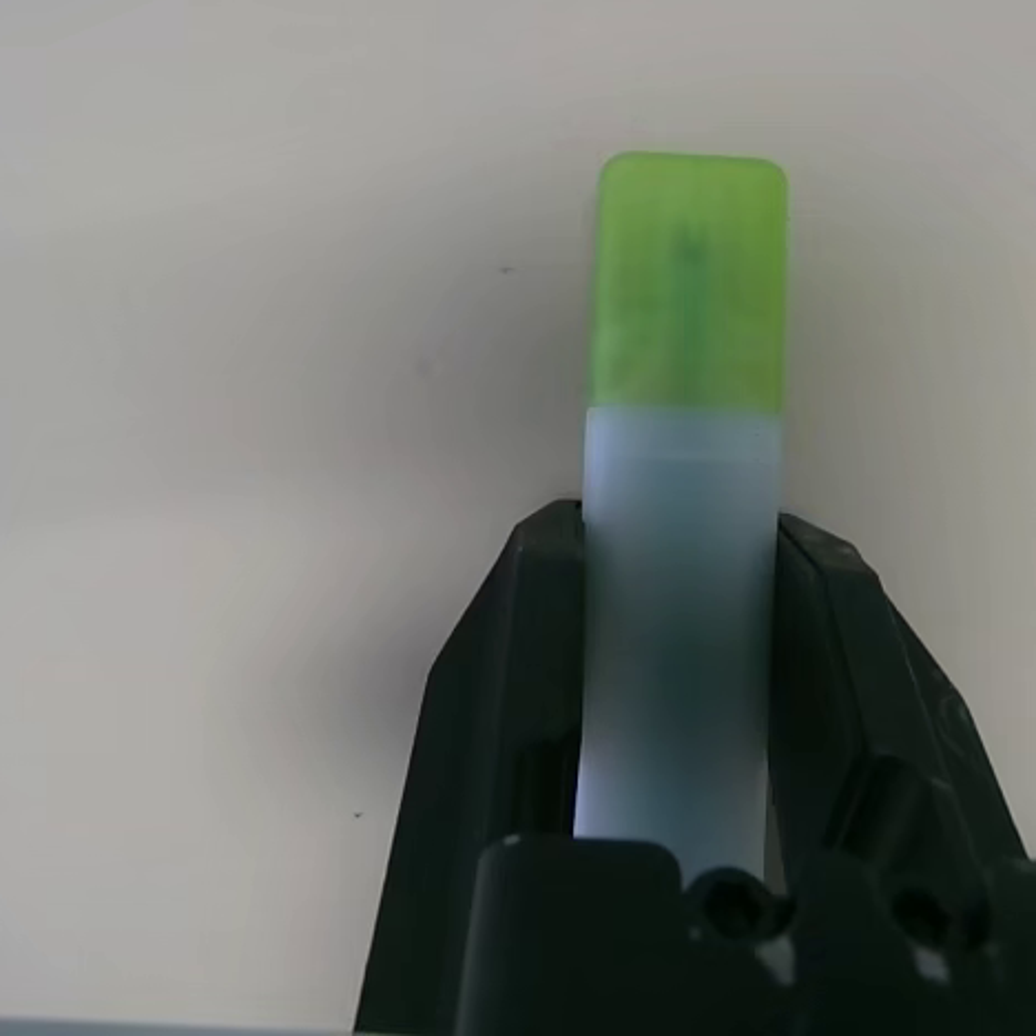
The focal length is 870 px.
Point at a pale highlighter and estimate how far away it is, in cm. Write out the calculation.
Position in the image: (680, 530)
Edges: (582, 508), (779, 516)
Apparent size = sqrt((779 - 582)^2 + (516 - 508)^2) = 197 px
Physical size: about 2.4 cm
Distance = focal length * physical size / apparent size = 870 * 2.4 / 197 = 10.6 cm
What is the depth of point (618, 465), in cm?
10.7
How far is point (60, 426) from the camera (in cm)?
12.5
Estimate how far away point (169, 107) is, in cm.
12.9
